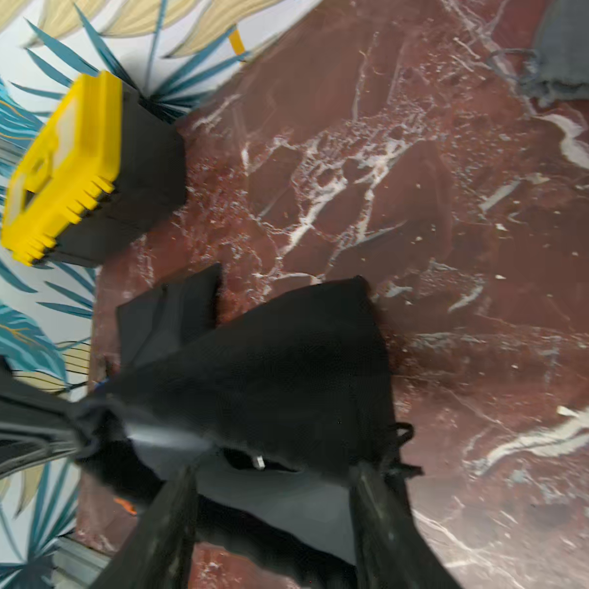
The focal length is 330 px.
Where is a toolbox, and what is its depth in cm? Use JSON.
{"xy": [99, 174], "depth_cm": 45.5}
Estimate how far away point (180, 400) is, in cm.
13.6
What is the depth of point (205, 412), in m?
0.137
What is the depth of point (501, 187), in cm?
28.5
